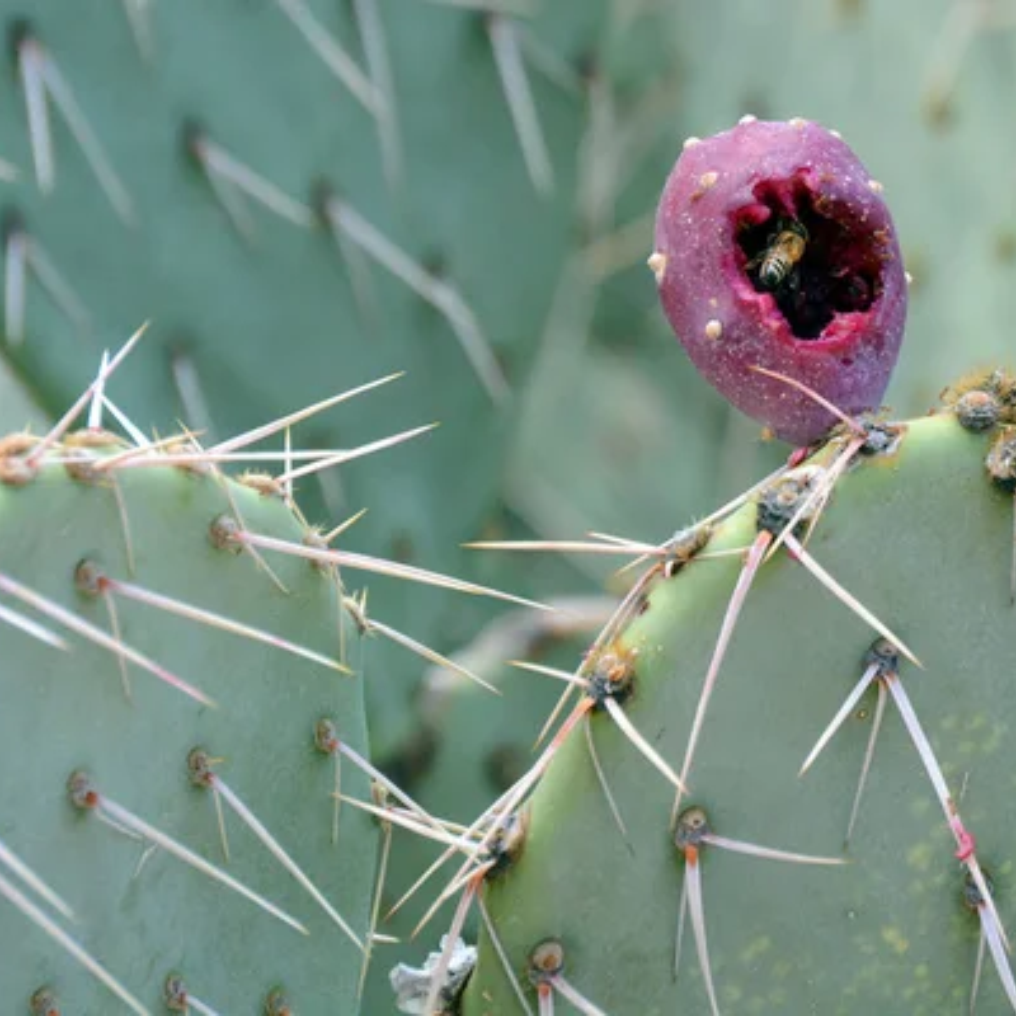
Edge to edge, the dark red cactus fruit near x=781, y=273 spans 4.6 centimetres.
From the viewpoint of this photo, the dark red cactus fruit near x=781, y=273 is 62.7 centimetres away.
